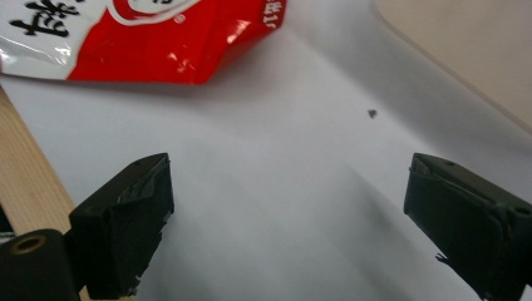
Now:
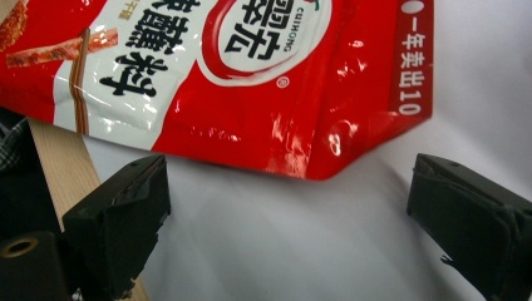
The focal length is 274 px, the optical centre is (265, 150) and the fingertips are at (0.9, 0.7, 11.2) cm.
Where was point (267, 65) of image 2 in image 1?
[168, 7]
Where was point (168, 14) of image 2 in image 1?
out of view
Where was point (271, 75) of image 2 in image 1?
[171, 14]
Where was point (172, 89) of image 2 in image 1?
[84, 31]
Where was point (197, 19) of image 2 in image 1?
out of view
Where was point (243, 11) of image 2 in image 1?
out of view
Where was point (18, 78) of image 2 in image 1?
out of view
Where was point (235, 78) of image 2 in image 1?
[140, 18]
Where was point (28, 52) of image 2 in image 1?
out of view
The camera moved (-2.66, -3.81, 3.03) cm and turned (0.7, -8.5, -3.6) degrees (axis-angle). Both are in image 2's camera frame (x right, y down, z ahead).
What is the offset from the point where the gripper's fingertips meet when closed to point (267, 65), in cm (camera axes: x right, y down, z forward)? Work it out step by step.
Same point in image 1: (168, 7)
Lens distortion: small
Without the rotation = (168, 7) rotated by (-0.7, 8.5, 3.6) degrees = (221, 12)
Disparity in y = 12 - 65 = -53 px
Pixels from centre = 12 - 150 = -138 px
Depth = (focal length * move down - pixels from centre * move ahead) / disparity = (274 * (-3.81) - (-138) * 3.03) / (-53) = (-1043.94 - (-418.14)) / (-53) = -625.8 / (-53) = 11.8 cm
Right of the camera = (x - centre x) * depth / focal length = (267 - 265) * 11.8 / 274 = 0.1 cm
Down from the camera = (y - centre y) * depth / focal length = (65 - 150) * 11.8 / 274 = -3.7 cm
From the fingertips = (right, down, depth) - fingertips = (0.1, -3.7, 11.8) - (0.9, 0.7, 11.2) = (-0.8, -4.4, 0.6) cm
Between the fingers? no
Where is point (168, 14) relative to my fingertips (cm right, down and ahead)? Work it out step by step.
Same point in image 1: out of view, so can't triangulate
Depth ≈ 14.2 cm
Right of the camera = (x - centre x) * depth / focal length = (168 - 265) * 14.2 / 274 = -5.0 cm
Down from the camera = (y - centre y) * depth / focal length = (14 - 150) * 14.2 / 274 = -7.0 cm
From the fingertips = (right, down, depth) - fingertips = (-5.0, -7.0, 14.2) - (0.9, 0.7, 11.2) = (-5.9, -7.7, 3.0) cm
Between the fingers? no
